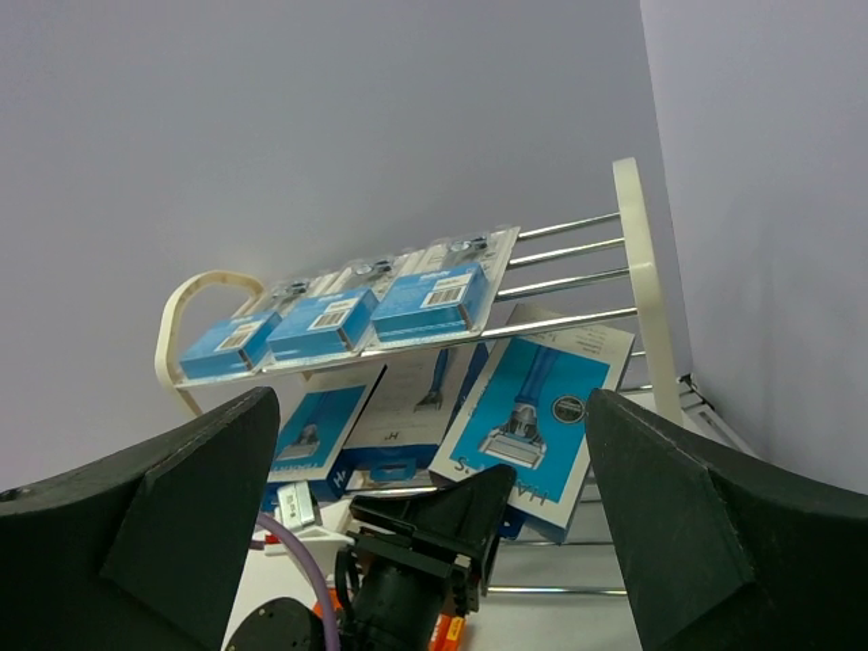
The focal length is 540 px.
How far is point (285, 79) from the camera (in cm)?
57.3
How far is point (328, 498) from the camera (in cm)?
53.1
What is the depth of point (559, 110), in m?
0.61
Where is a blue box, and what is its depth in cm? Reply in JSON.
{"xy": [429, 304], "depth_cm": 41.1}
